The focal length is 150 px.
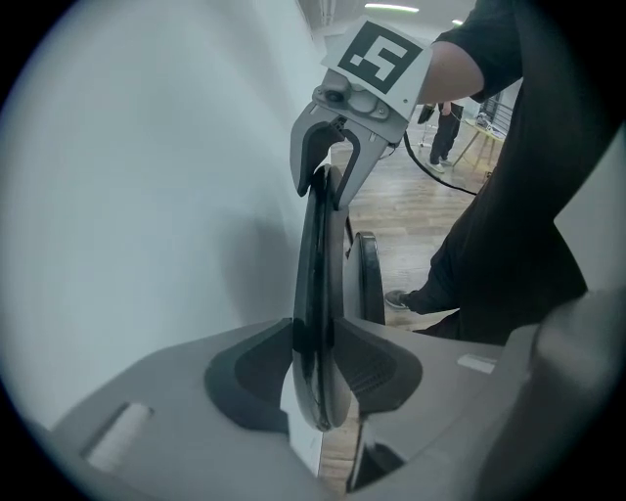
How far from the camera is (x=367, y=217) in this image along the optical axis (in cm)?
130.9

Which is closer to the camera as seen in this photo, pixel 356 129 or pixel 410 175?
pixel 356 129

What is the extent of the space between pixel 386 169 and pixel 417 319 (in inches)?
66.14

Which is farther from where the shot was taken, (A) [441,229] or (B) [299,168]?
(A) [441,229]

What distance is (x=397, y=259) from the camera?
1.048 metres

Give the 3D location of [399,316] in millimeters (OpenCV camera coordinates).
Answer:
(597, 466, 853)

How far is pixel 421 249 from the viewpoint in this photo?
1.037 metres

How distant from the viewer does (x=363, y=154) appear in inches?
5.31

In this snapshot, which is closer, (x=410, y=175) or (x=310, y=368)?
(x=310, y=368)

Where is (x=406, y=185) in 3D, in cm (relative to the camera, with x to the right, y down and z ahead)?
(106.5, -68.9, 140.8)

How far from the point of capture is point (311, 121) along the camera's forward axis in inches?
5.43

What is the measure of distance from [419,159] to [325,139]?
235.2cm

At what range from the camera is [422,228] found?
3.670ft

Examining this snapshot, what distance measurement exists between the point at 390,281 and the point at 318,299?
3.496 feet

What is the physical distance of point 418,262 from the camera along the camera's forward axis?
99.4cm

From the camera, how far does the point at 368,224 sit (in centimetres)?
126.8

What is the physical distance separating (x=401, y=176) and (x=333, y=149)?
125.2 centimetres

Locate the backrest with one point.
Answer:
(318,263)
